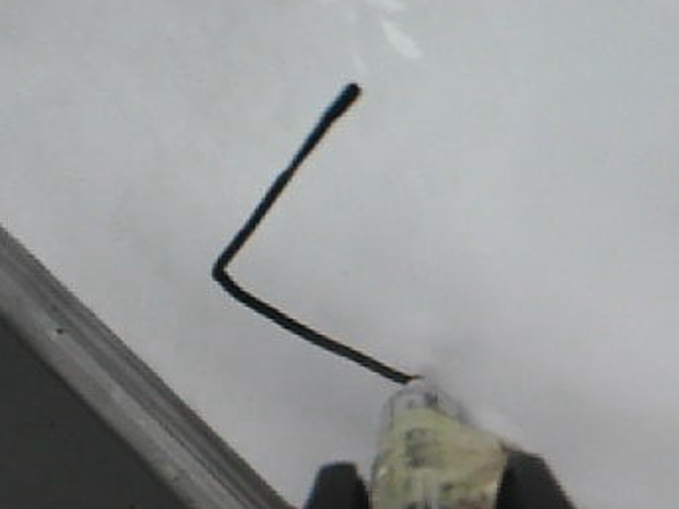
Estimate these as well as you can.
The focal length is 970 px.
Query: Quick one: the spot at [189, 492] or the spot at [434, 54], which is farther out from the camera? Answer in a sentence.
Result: My answer is the spot at [189, 492].
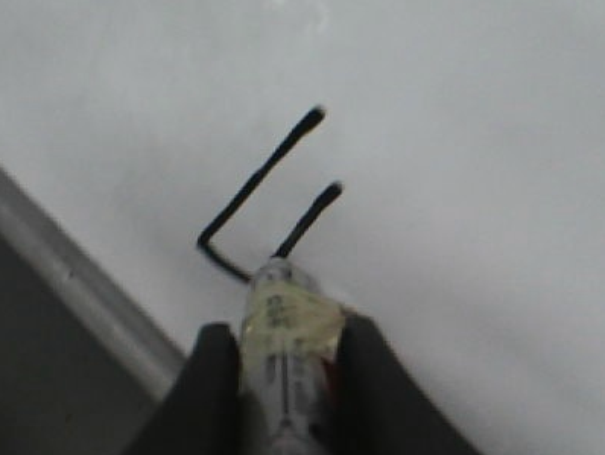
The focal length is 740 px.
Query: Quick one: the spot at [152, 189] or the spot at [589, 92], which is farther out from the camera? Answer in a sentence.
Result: My answer is the spot at [152, 189].
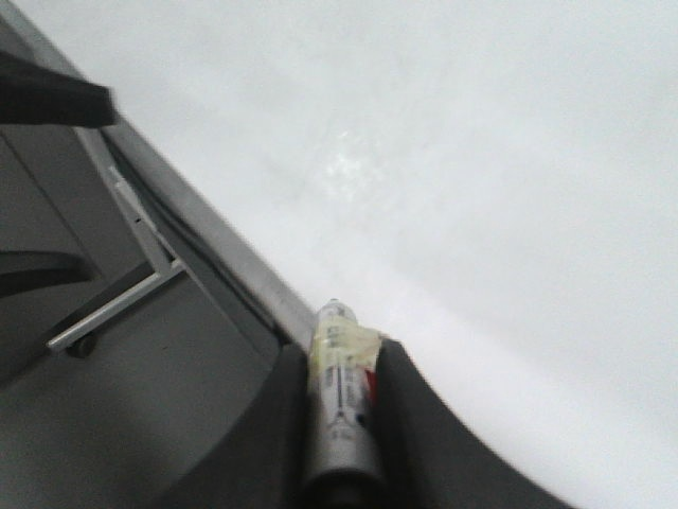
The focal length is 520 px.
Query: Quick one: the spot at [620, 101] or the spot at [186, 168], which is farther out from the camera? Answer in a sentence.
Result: My answer is the spot at [186, 168].
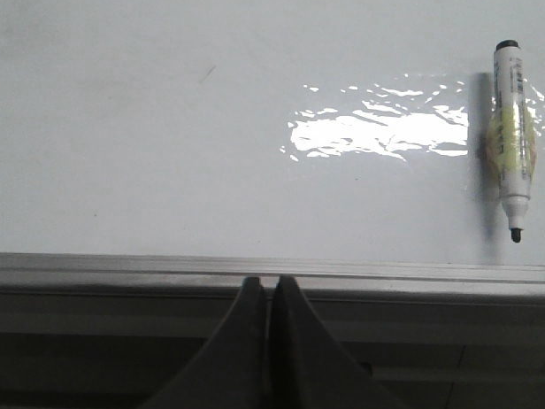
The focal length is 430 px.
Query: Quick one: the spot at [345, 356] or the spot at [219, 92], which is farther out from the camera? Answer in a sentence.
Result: My answer is the spot at [219, 92].
